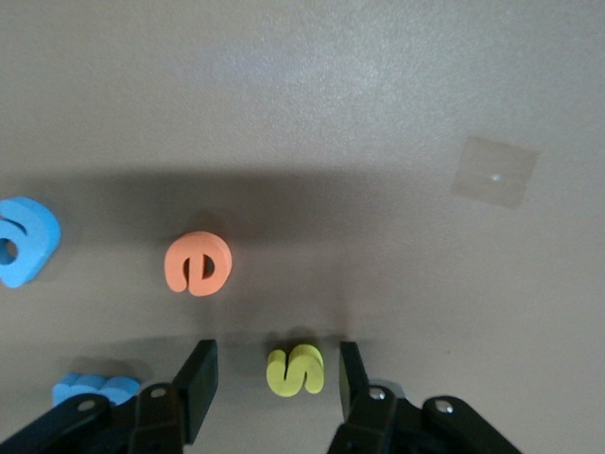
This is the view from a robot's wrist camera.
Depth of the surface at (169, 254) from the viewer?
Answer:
About 14.0 centimetres from the camera.
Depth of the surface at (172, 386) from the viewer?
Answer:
About 11.9 centimetres from the camera.
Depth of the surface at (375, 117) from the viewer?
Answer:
About 14.0 centimetres from the camera.
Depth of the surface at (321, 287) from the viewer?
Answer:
About 15.5 centimetres from the camera.
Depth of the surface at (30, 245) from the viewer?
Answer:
About 14.3 centimetres from the camera.
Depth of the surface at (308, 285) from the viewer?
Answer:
About 15.5 centimetres from the camera.
